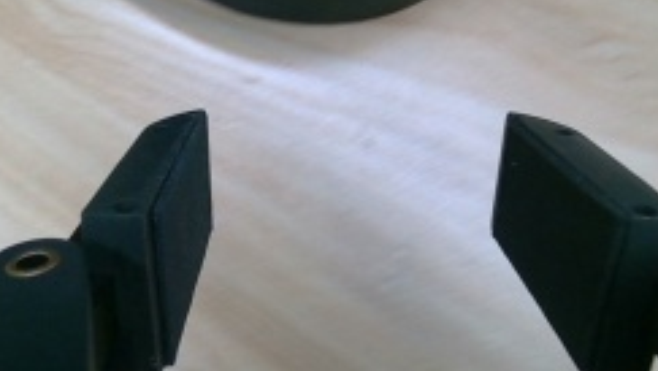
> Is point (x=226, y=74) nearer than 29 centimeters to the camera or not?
Yep.
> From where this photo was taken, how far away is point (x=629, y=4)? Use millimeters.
It's 207 millimeters away.
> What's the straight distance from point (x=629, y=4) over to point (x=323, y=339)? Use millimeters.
The distance is about 157 millimeters.
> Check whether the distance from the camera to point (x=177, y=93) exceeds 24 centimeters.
Nope.
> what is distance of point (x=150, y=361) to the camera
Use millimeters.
About 77 millimeters.
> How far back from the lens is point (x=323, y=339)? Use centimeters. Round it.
About 17 centimeters from the camera.
